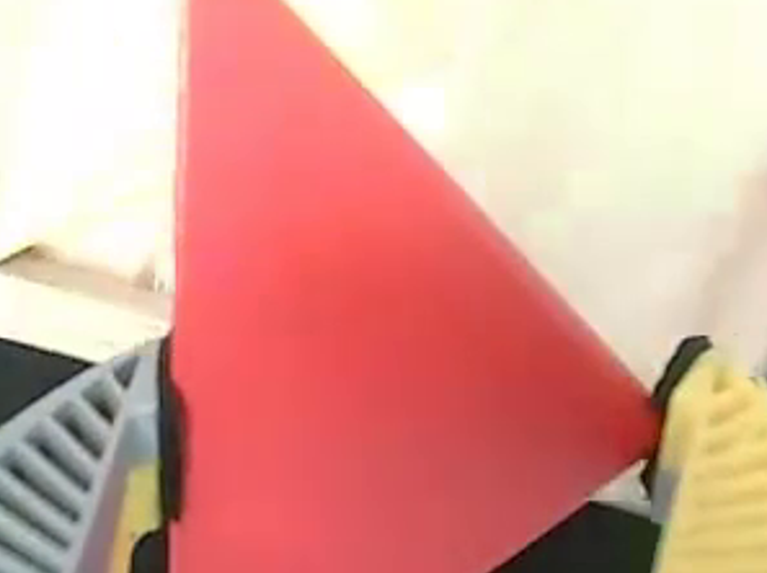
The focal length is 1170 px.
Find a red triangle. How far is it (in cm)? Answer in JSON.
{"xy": [401, 411], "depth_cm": 12.2}
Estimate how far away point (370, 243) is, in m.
0.114
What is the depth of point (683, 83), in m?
0.156
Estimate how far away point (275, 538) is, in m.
0.129
